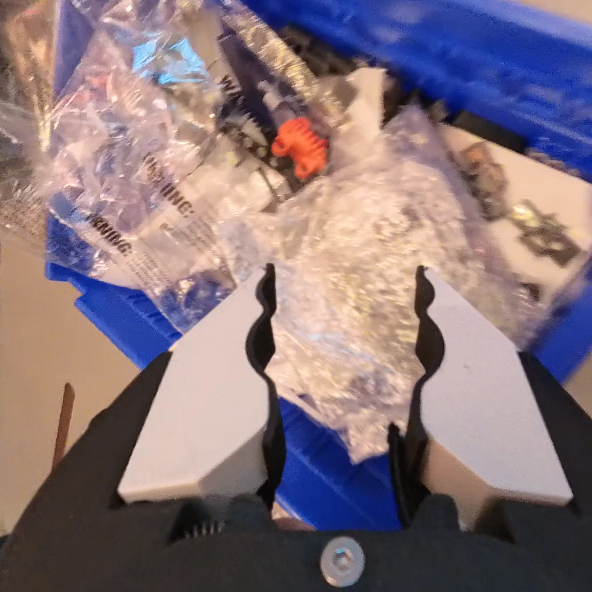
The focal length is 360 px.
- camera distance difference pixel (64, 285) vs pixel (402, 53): 0.264 m
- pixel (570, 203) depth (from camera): 0.157 m
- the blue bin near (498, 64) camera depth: 0.115 m
